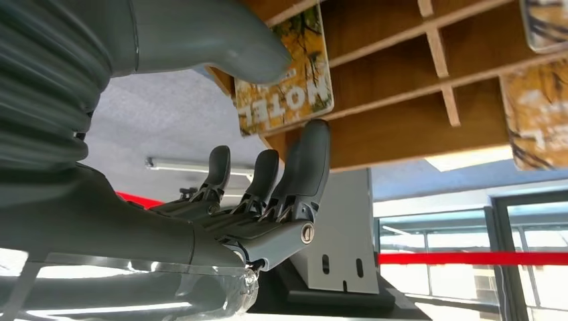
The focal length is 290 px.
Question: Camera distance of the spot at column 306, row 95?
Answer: 89 mm

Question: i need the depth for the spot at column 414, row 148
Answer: 98 mm

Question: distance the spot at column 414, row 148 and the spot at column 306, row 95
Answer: 42 mm

